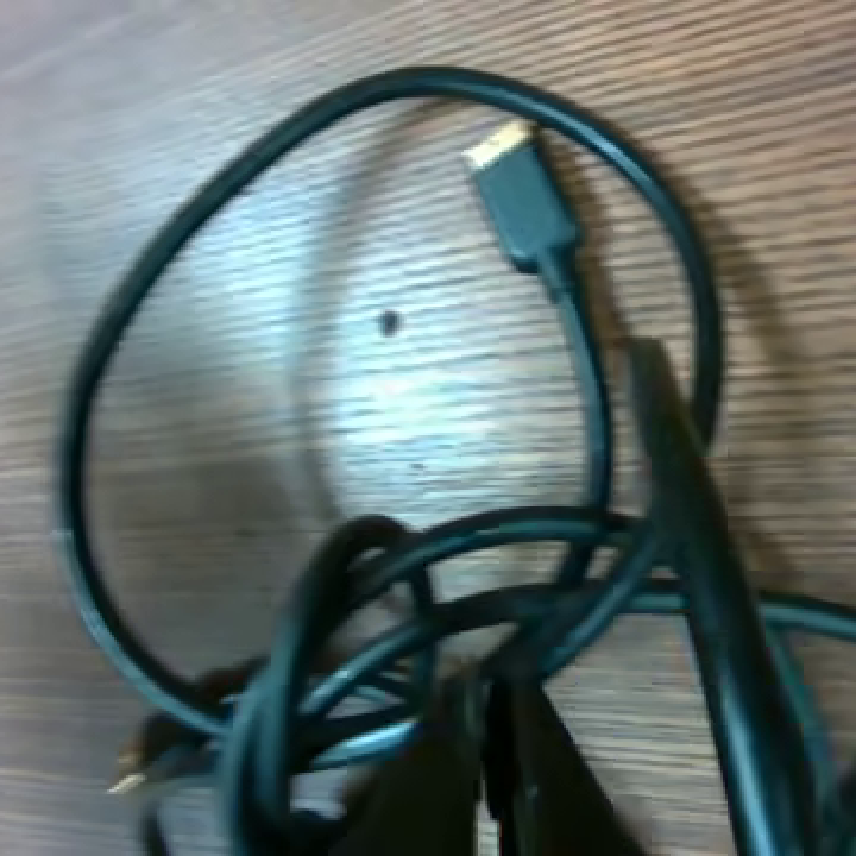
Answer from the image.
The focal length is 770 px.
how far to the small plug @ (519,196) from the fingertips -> about 8.8 cm
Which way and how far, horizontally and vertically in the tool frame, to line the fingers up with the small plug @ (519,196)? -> 0.5 cm right; 5.1 cm up
